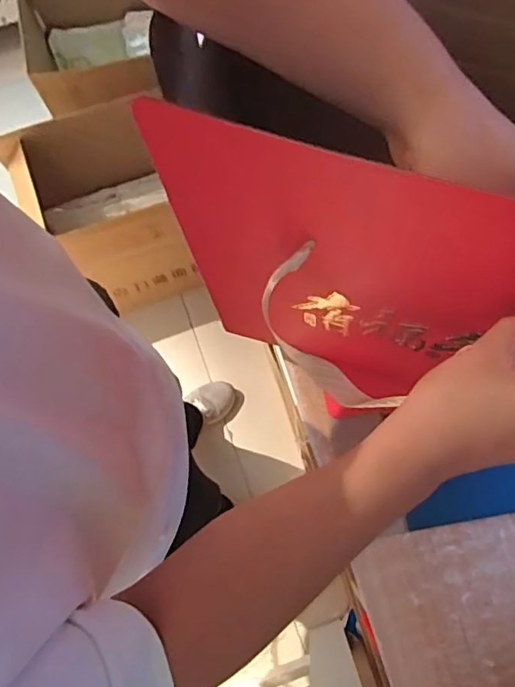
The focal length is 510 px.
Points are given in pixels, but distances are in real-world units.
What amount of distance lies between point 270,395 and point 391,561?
946 millimetres

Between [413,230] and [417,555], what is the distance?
32.2 cm

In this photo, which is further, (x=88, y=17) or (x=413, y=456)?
(x=88, y=17)

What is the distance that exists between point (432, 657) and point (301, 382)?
0.959 ft

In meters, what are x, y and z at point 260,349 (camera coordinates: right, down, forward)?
(0.022, 0.043, 1.441)

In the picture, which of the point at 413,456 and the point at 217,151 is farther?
the point at 217,151

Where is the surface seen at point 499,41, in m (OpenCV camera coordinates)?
(0.141, -0.165, 0.310)

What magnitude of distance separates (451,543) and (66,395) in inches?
14.36

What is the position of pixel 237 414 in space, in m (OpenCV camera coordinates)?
(-0.043, 0.215, 1.377)

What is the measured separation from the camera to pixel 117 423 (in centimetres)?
36.0

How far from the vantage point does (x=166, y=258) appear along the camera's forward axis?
1305mm

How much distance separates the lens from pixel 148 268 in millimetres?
1335

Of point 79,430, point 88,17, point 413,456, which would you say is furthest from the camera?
point 88,17

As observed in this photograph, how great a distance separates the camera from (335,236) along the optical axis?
0.312 m

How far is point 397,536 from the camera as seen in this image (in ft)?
1.504

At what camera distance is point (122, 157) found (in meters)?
1.403

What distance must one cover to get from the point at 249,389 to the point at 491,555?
0.987 m

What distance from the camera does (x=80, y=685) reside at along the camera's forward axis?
0.767 feet

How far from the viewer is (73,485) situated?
29.6 centimetres

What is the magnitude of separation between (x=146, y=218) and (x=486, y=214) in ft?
3.342

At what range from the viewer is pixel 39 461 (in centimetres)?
27.6

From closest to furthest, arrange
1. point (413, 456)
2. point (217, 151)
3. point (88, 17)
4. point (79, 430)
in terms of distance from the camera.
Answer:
point (413, 456)
point (217, 151)
point (79, 430)
point (88, 17)
